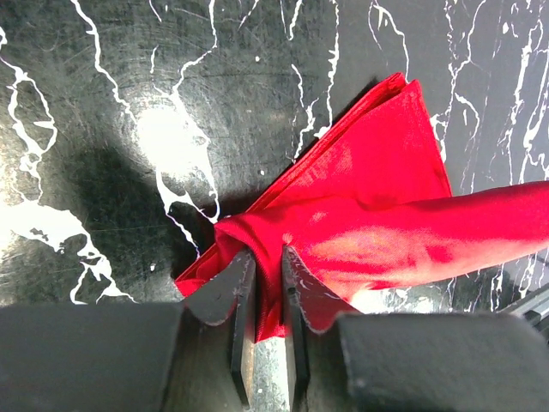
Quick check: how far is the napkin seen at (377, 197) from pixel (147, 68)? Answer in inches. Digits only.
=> 5.4
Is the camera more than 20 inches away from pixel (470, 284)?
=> no
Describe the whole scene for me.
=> A red cloth, partly folded and partly bunched up, lies on a shiny black surface with jagged white veins. Your dark gripper fingers reach in from the bottom and pinch part of the cloth. Bright light reflects off the surface on the left.
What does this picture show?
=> A gripper is pinching a piece of red fabric over a dark, glossy surface with white marble-like veins.
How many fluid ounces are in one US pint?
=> There are 16 US fluid ounces in one US pint.
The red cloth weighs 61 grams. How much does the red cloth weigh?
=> 61 grams
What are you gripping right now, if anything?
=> A red cloth
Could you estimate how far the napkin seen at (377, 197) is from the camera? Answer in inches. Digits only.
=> 7.6
